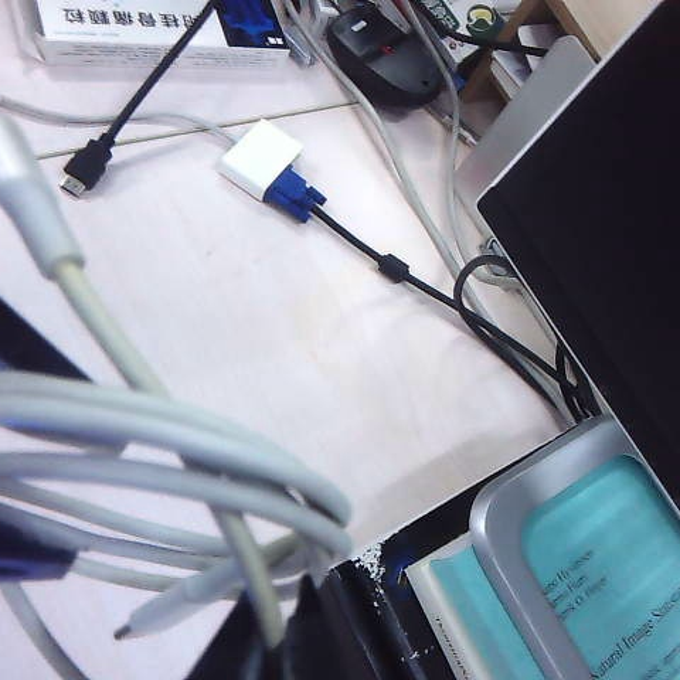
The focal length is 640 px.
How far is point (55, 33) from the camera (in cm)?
45.5
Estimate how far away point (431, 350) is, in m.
0.48
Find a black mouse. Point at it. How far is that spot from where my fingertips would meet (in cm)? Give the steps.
Where the fingertips would meet: pixel (287, 588), depth ~ 9.6 cm
Black mouse: pixel (386, 60), depth ~ 55.3 cm
Forward = object depth - fingertip depth = 55.3 - 9.6 = 45.7 cm
Right of the fingertips ~ 4.1 cm
Down from the fingertips ~ -27.5 cm
Straight-line distance = sqrt(forward**2 + right**2 + down**2) = sqrt(45.7**2 + 4.1**2 + (-27.5)**2) = 53.5 cm
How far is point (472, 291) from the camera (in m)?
0.52
